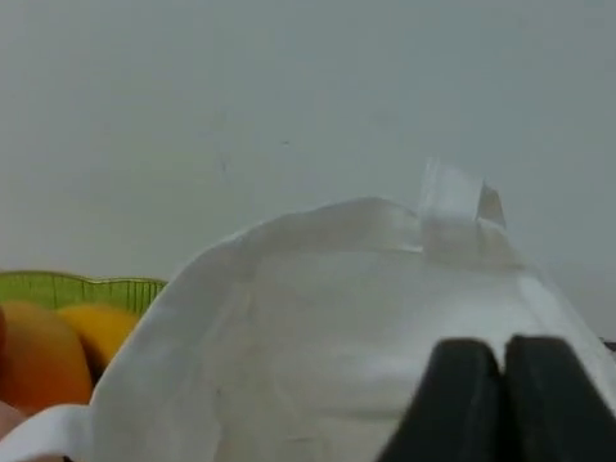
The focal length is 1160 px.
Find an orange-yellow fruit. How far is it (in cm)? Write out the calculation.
Pixel: (43, 378)
Edge pixels: (4, 354), (88, 369)
Span in pixels = sqrt((88 - 4)^2 + (369 - 354)^2) = 85 px
Physical span: about 3.6 cm
Distance from the camera = focal length * physical span / span in pixels = 1160 * 3.6 / 85 = 49.1 cm
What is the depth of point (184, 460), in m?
0.438
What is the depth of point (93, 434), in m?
0.394
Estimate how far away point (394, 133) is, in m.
0.606
